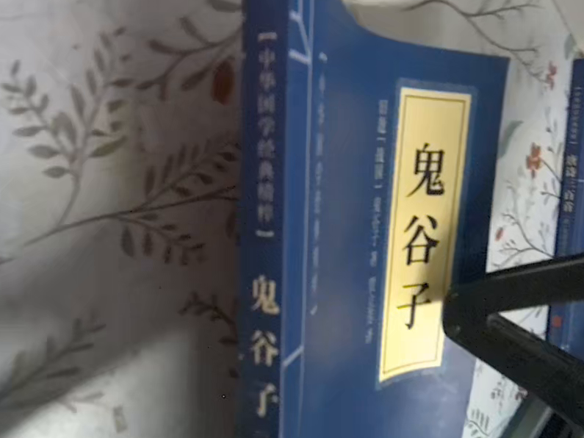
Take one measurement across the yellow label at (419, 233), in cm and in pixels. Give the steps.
Physical size ~ 8.1 cm
Edges: (404, 373), (435, 90)
Size in the image = sqrt((435 - 404)**2 + (373 - 90)**2) = 285 px
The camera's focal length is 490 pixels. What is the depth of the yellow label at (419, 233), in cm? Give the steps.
Distance = focal length * physical size / size in the image = 490 * 8.1 / 285 = 13.9 cm
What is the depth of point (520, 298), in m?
0.139
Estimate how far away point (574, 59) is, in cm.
29.4
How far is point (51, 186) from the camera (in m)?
0.107
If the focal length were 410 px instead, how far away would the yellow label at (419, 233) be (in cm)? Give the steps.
Distance = focal length * physical size / size in the image = 410 * 8.1 / 285 = 11.7 cm
